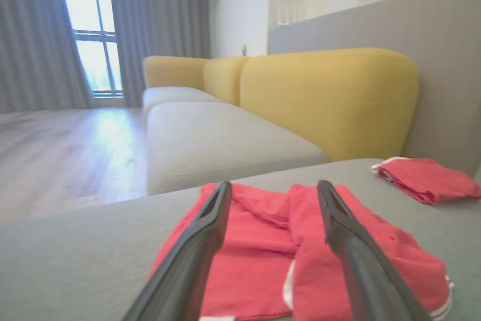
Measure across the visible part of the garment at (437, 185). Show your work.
Real size ≈ 19.2 cm
Opposite edges: (381, 163), (474, 200)
Apparent size = √((474 − 381)² + (200 − 163)²) = 100 px
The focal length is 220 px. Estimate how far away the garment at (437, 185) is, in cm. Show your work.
Distance from the camera = focal length × real size / apparent size = 220 × 19.2 / 100 = 42.2 cm
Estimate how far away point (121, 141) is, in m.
1.722
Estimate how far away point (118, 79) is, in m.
2.959
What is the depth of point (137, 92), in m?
3.032
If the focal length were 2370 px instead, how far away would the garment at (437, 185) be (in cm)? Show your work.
Distance from the camera = focal length × real size / apparent size = 2370 × 19.2 / 100 = 455.0 cm
